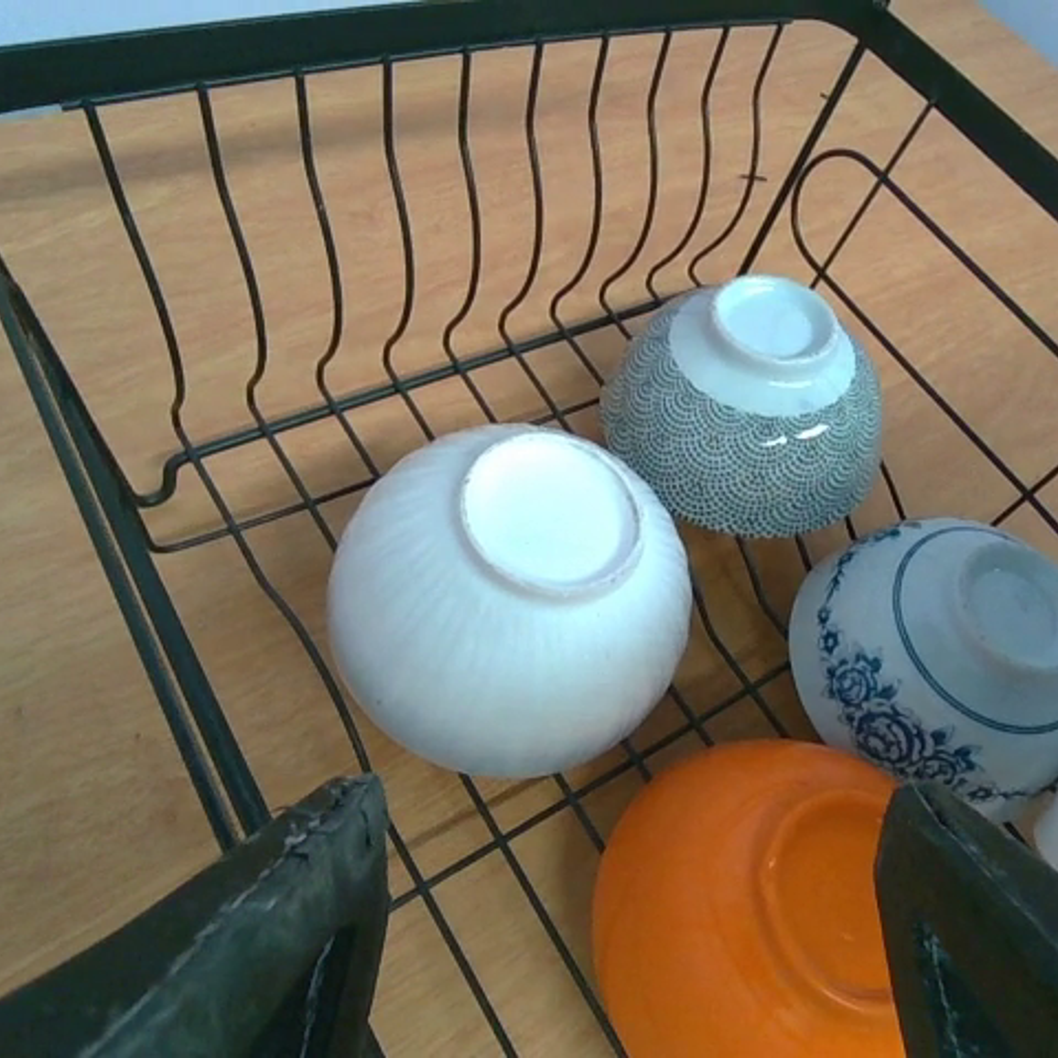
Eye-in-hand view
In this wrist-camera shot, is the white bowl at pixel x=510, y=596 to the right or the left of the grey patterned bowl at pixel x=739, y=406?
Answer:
left
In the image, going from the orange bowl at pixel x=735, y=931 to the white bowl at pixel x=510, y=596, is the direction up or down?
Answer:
up
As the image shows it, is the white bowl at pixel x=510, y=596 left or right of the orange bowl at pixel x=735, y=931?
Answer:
left
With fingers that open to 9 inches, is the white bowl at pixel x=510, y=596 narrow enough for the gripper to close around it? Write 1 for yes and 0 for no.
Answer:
1
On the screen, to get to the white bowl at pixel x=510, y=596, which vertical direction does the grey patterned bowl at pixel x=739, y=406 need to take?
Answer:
down
